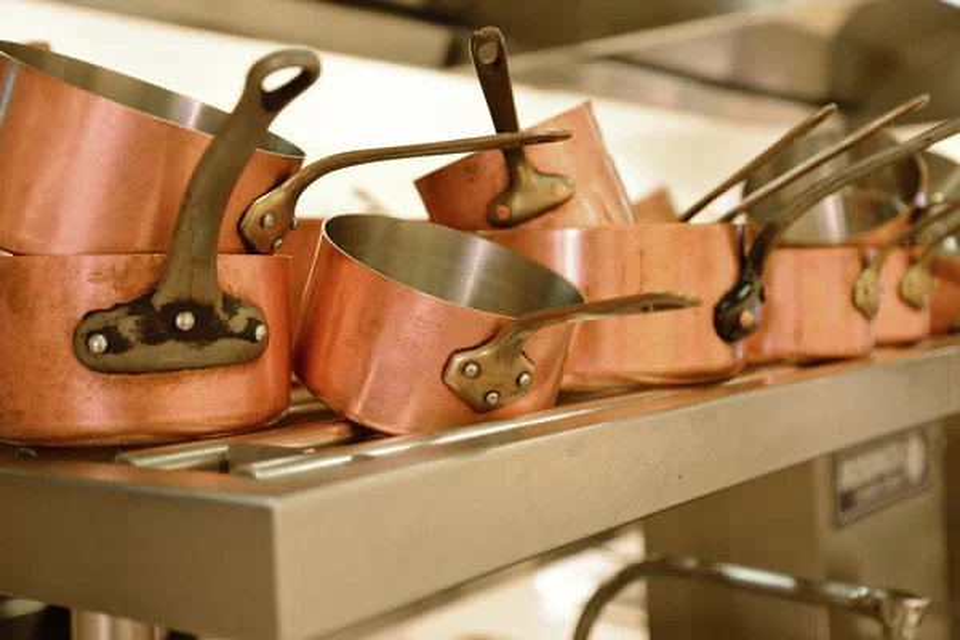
<question>Depth estimate for the curved pan handle at (285,197), please. Give it in centimeters.</question>
<answer>~87 cm</answer>
<question>distance from the copper pot at (436,327) to the curved pan handle at (285,197)? Give it in centimeters.</question>
<answer>~11 cm</answer>
<question>Before I go further, how long is the curved pan handle at (285,197)? Give it in centimeters.</question>
<answer>~19 cm</answer>
